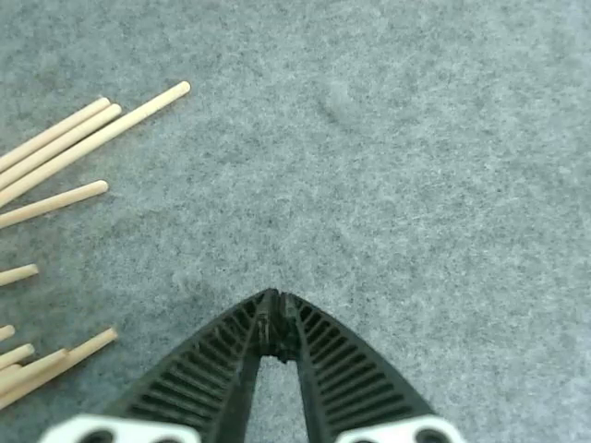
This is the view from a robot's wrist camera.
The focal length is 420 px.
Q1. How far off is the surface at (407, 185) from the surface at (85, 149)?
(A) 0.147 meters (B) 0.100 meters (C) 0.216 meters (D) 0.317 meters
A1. A

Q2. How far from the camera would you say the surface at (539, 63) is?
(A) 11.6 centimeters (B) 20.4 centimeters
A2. B

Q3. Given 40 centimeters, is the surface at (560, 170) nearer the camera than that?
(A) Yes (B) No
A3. A

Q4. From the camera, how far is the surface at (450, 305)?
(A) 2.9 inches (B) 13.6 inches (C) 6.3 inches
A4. C

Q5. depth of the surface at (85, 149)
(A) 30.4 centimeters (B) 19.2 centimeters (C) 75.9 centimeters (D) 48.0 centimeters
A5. B

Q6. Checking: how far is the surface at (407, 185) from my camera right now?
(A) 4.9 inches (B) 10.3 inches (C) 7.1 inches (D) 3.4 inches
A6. C

